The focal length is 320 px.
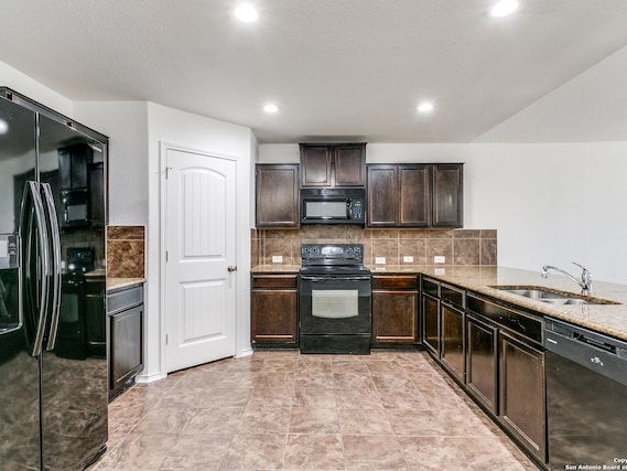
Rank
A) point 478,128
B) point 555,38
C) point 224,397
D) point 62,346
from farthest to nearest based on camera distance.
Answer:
point 478,128
point 224,397
point 555,38
point 62,346

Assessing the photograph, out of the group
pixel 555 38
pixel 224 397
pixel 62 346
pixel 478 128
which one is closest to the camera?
pixel 62 346

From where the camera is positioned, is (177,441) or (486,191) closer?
(177,441)

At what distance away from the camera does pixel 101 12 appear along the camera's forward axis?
1665 mm

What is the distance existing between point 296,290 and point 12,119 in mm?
2728

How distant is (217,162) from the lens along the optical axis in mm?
3259

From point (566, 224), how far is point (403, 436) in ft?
11.9

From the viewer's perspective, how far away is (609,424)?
1.38 meters

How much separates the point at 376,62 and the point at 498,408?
242cm

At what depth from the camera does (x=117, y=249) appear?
2841 millimetres

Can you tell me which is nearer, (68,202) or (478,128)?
(68,202)

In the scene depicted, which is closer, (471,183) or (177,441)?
(177,441)

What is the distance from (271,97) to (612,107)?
319 cm

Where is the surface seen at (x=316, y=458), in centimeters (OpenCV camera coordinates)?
(2, 129, 186)

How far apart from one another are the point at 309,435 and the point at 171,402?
115cm

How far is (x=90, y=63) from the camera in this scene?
2189 millimetres

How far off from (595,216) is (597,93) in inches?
79.0

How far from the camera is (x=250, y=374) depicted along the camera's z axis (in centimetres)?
297

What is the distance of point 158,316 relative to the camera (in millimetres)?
2868

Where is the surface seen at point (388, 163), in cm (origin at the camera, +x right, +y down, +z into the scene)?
(90, -87, 388)

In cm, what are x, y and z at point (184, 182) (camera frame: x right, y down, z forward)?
(-123, -51, 303)

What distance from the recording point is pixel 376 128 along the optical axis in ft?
11.7

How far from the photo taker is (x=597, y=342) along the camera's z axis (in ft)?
4.65
